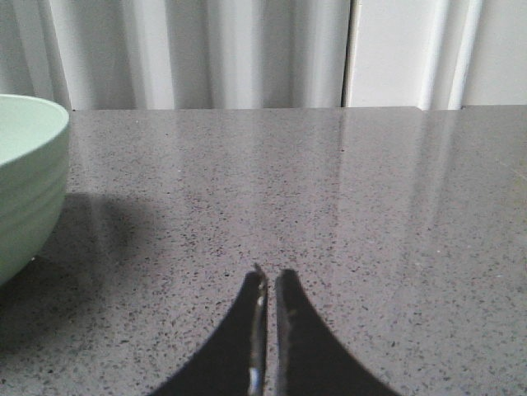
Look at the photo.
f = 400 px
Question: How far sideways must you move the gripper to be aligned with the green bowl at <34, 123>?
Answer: Left 163 millimeters

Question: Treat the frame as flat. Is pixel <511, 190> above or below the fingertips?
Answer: Above

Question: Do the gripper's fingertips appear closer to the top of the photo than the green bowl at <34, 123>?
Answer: No

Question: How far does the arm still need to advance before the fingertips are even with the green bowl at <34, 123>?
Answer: ~191 millimeters

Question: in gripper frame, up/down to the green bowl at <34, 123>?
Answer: Up 13 millimeters

